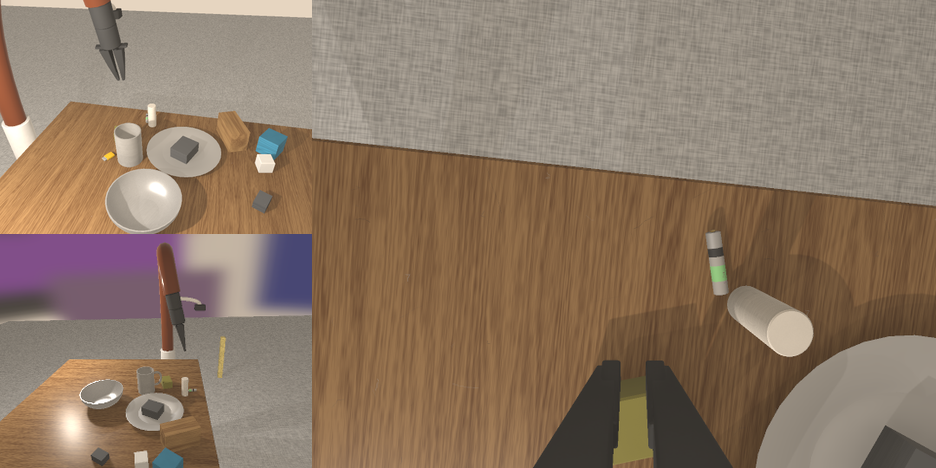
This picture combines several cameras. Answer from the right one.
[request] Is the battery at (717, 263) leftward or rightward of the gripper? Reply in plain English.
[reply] Aligning the TCP with the battery at (717, 263) requires a shift to the right.
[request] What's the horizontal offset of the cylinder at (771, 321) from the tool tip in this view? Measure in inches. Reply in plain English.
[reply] Centering the tool tip on the cylinder at (771, 321) calls for a sideways translation of 3.0 in right.
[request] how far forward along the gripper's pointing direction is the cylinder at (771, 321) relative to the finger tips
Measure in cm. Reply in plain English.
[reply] The approach-axis offset between the TCP and the cylinder at (771, 321) is 8.7 cm.
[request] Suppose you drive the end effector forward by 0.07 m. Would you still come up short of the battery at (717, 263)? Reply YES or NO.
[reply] YES
